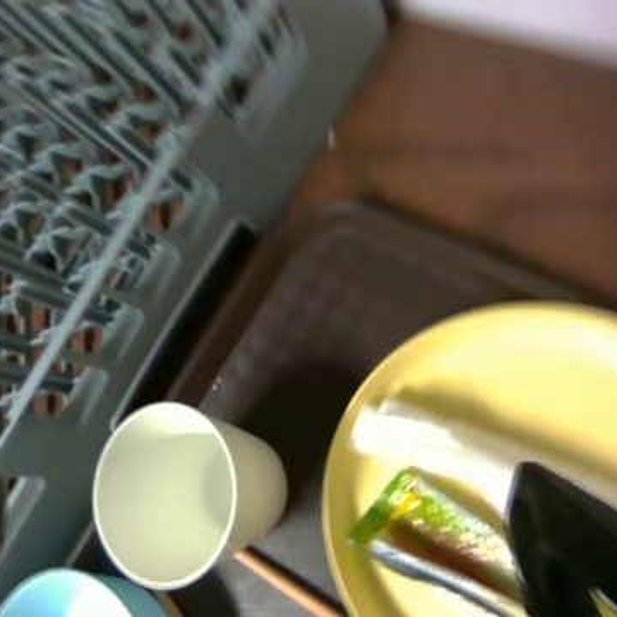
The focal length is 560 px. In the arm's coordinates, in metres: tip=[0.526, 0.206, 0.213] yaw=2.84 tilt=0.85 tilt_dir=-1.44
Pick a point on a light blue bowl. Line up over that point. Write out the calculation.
Light blue bowl: pixel (60, 592)
Spot straight below the gripper: (428, 498)
Gap right in the picture ≈ -0.205 m
Gap up in the picture ≈ -0.054 m
Picture right, in the arm's axes = (cos(yaw), sin(yaw)) = (cos(2.84), sin(2.84)) = (-0.955, 0.297)
Picture up, in the arm's axes = (-sin(yaw), cos(yaw)) = (-0.297, -0.955)
Move = gap right · picture right + gap up · picture up = -0.205 · (-0.955, 0.297) + (-0.054) · (-0.297, -0.955) = (0.212, -0.009) m
Target = tip + move = (0.526, 0.206) + (0.212, -0.009) = (0.738, 0.197) m
Distance to move = √(0.212² + (-0.009)²) = 0.212 m
Lined up to begin with (within 0.02 m)? 0.212 ≥ 0.02, so no
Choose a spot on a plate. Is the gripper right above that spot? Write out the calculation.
Plate: pixel (556, 371)
Spot straight below the gripper: (428, 498)
Gap right in the picture ≈ 0.064 m
Gap up in the picture ≈ 0.058 m
Picture right, in the arm's axes = (cos(yaw), sin(yaw)) = (cos(2.84), sin(2.84)) = (-0.955, 0.297)
Picture up, in the arm's axes = (-sin(yaw), cos(yaw)) = (-0.297, -0.955)
Move = gap right · picture right + gap up · picture up = 0.064 · (-0.955, 0.297) + 0.058 · (-0.297, -0.955) = (-0.078, -0.036) m
Target = tip + move = (0.526, 0.206) + (-0.078, -0.036) = (0.448, 0.170) m
Distance to move = √((-0.078)² + (-0.036)²) = 0.086 m
Lined up (within 0.02 m)? 0.086 ≥ 0.02, so no
